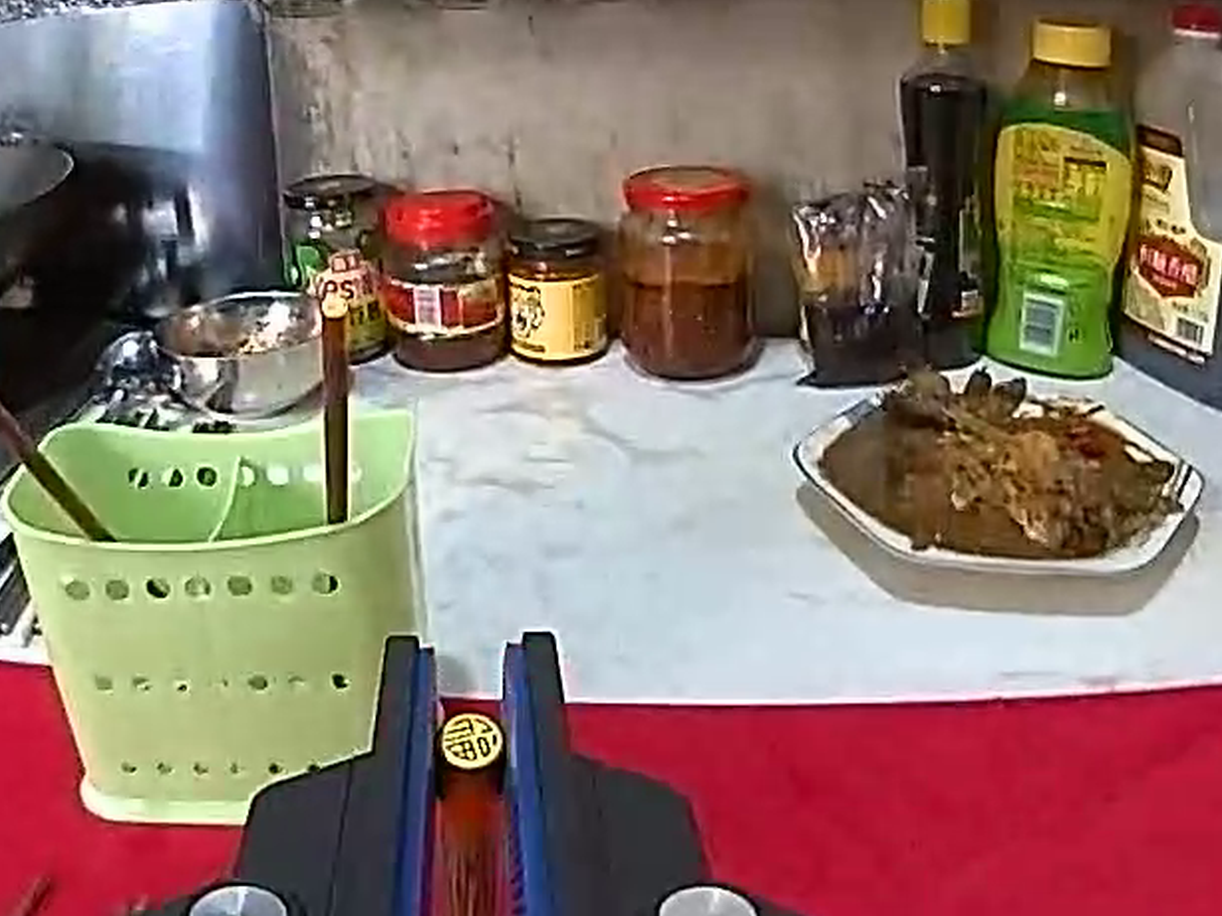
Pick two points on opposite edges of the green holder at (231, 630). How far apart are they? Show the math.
True size ≈ 15.2 cm
Edges: (208, 436), (225, 823)
Size in the image = √((225 - 208)² + (823 - 436)²) = 387 px
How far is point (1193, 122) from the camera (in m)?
0.702
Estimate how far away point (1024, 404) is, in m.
0.689
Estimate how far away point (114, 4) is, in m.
0.869
